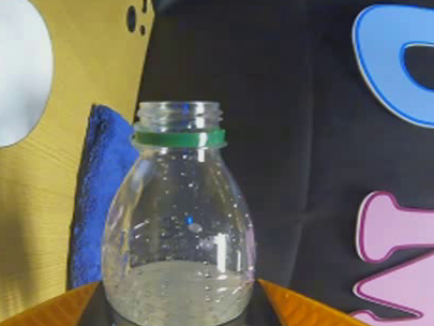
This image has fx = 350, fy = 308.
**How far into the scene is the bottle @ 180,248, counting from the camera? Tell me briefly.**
The bottle @ 180,248 is at a depth of 113mm.

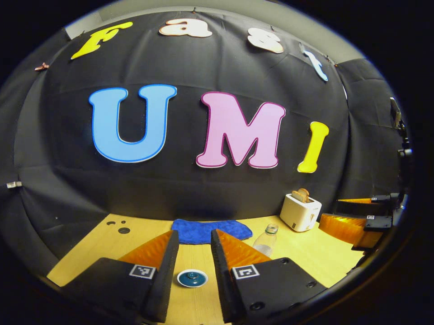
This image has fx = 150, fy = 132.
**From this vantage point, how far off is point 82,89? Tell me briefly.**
In this image, the depth of point 82,89 is roughly 299mm.

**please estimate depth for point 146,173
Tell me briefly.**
Along the camera's viewing axis, point 146,173 is 476mm out.

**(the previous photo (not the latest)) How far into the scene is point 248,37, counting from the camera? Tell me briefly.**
Measured from the camera, point 248,37 is 641mm away.

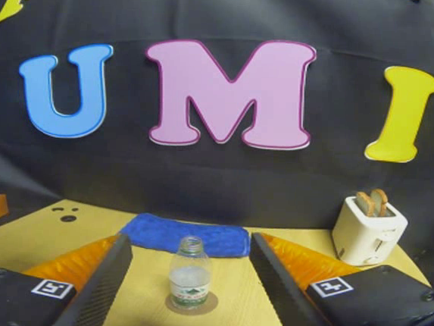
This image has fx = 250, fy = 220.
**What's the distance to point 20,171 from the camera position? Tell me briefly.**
In this image, the depth of point 20,171 is roughly 662mm.

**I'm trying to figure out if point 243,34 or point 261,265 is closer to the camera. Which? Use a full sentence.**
Point 243,34 and point 261,265 differ in depth, and the closer of them is point 261,265.

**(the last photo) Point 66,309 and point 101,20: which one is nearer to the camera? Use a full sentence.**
Of point 66,309 and point 101,20, the one in front from the camera's view is point 66,309.

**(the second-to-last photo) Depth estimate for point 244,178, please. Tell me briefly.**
The camera is separated from point 244,178 by 565mm.

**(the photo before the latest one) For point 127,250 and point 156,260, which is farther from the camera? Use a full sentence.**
Of point 127,250 and point 156,260, the more remote from the camera is point 127,250.

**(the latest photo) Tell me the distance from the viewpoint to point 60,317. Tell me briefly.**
The camera's distance to point 60,317 comes out to 52mm.

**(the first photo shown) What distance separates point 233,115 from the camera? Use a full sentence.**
Seen from the camera, point 233,115 lies at a depth of 612mm.

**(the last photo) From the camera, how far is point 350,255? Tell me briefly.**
Judging by eye, point 350,255 is 529mm from the camera.

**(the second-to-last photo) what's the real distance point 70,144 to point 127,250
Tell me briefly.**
Between point 70,144 and point 127,250, the distance is 513mm.

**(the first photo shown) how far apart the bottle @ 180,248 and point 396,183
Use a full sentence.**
A straight line from the bottle @ 180,248 to point 396,183 would be 470mm long.

